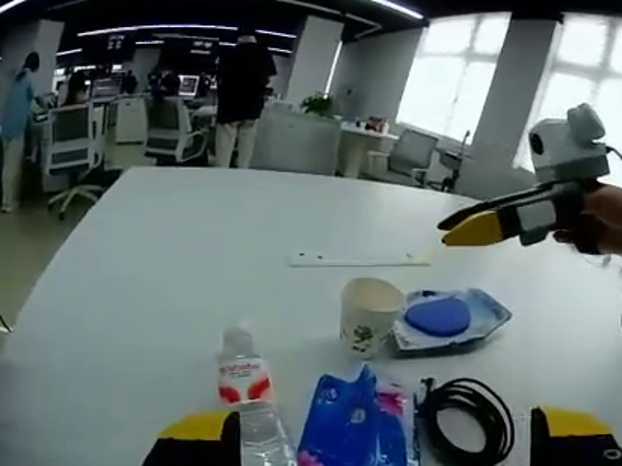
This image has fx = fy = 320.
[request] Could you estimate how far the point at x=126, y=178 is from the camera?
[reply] 83.6 cm
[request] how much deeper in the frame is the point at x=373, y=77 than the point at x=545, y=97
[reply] 308.0 cm
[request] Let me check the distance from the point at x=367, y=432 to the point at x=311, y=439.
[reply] 5.2 cm
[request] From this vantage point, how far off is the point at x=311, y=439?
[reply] 24.4 cm
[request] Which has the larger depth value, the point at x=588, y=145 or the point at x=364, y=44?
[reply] The point at x=364, y=44
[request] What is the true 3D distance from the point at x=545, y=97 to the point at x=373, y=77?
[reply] 357.6 cm
